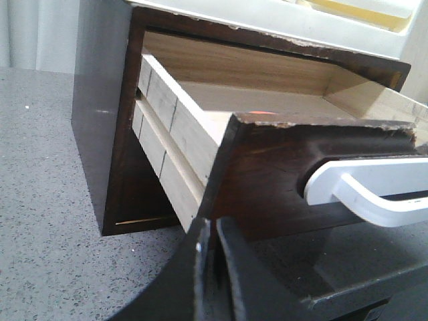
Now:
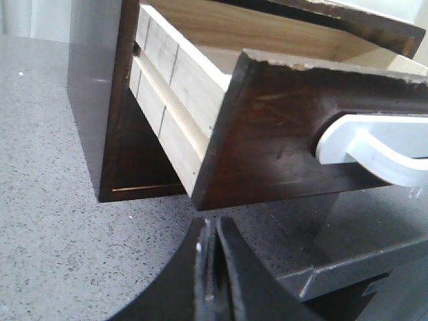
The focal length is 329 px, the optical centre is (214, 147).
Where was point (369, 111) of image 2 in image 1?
[351, 155]
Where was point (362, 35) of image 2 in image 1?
[352, 68]
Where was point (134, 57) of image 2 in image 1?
[137, 102]
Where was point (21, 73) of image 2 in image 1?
[27, 107]
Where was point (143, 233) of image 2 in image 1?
[145, 266]
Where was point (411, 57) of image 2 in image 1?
[399, 89]
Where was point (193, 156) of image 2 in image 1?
[191, 200]
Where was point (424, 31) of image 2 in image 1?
[409, 65]
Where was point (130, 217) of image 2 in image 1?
[132, 250]
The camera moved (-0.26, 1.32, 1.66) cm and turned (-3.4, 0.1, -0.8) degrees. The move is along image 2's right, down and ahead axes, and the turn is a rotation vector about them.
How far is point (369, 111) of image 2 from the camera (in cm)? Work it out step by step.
Same point in image 1: (351, 155)
Lens distortion: small
Without the rotation = (351, 155) rotated by (3.4, -0.1, 0.8) degrees = (350, 137)
Parallax in y = 137 - 111 = 26 px
Pixels from centre = 137 - 147 = -10 px
Depth = (focal length × move down - pixels from centre × move ahead) / parallax = (329 × 1.32 - (-10) × 1.66) / 26 = (434.28 - (-16.6)) / 26 = 450.88 / 26 = 17.3 cm
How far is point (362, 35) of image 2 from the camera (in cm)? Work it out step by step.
Same point in image 1: (352, 68)
Lens distortion: small
Without the rotation = (352, 68) rotated by (3.4, -0.1, 0.8) degrees = (355, 49)
Parallax in y = 49 - 35 = 14 px
Pixels from centre = 49 - 147 = -98 px
Depth = (focal length × move down - pixels from centre × move ahead) / parallax = (329 × 1.32 - (-98) × 1.66) / 14 = (434.28 - (-162.68)) / 14 = 596.96 / 14 = 42.6 cm
